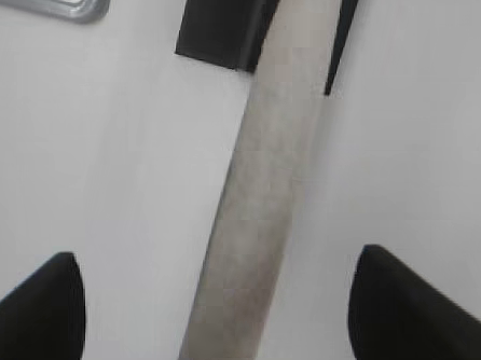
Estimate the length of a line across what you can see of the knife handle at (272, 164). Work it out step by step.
Actual size ~ 1.8 cm
Edge pixels: (233, 154), (305, 174)
Apparent size = sqrt((305 - 233)**2 + (174 - 154)**2) = 75 px
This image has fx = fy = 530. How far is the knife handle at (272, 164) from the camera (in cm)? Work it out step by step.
Depth = focal length * actual size / apparent size = 530 * 1.8 / 75 = 12.7 cm
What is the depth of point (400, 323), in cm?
9.7
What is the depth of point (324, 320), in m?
0.290
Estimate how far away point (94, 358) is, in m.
0.292
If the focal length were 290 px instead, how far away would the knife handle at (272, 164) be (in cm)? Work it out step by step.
Depth = focal length * actual size / apparent size = 290 * 1.8 / 75 = 7.0 cm
